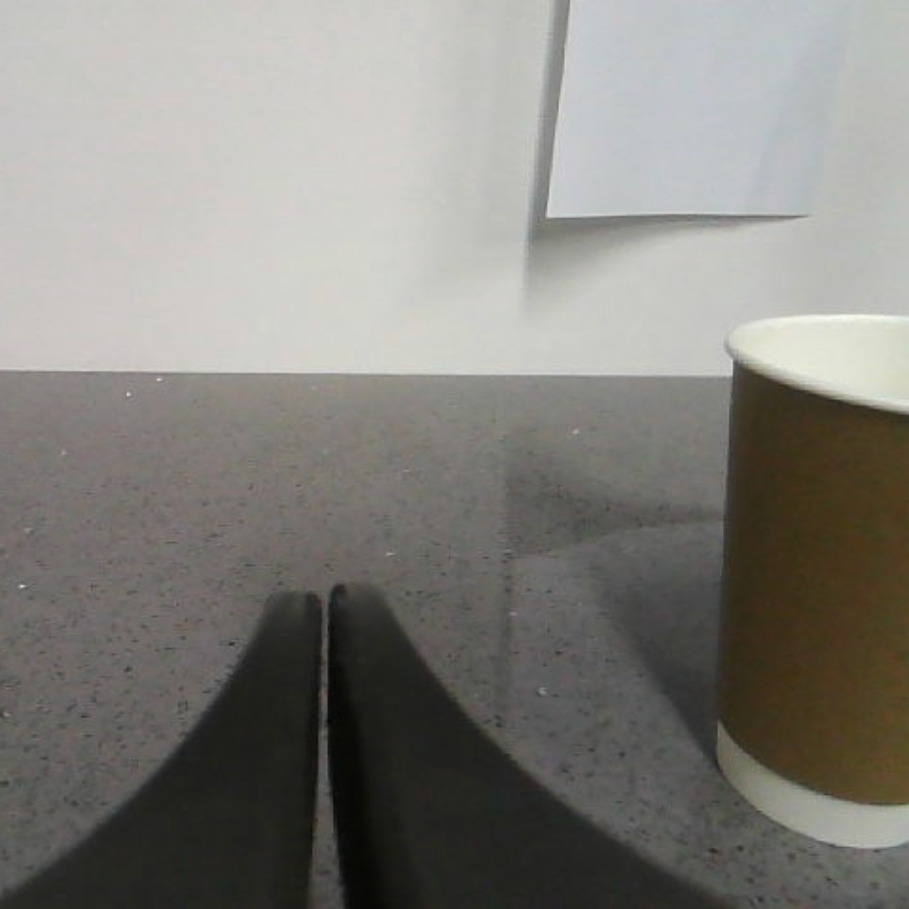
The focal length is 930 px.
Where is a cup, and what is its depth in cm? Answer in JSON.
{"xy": [834, 567], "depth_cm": 23.1}
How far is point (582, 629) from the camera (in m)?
0.36
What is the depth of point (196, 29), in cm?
59.9
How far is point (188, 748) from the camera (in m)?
0.08
